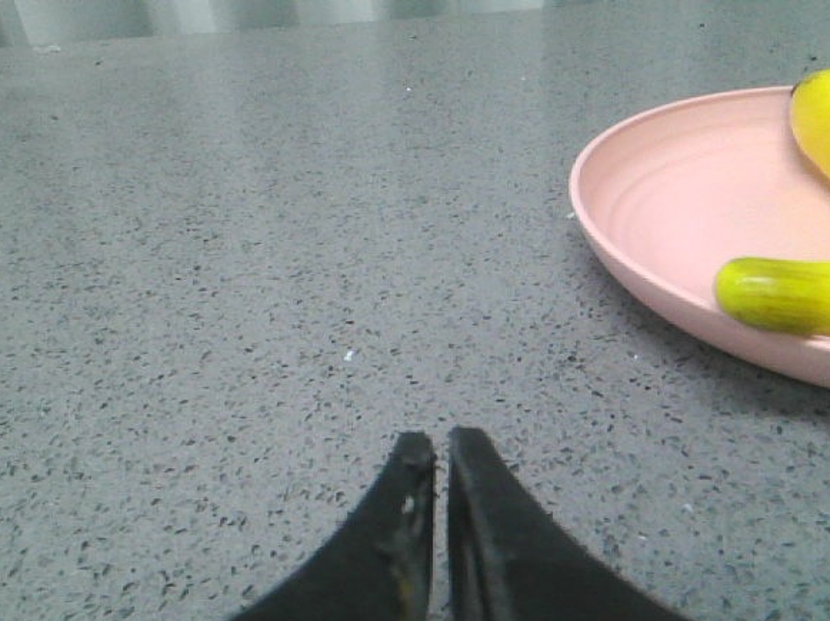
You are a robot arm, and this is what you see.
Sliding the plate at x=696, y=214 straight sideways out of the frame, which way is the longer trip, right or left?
left
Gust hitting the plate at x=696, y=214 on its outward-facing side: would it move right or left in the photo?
left
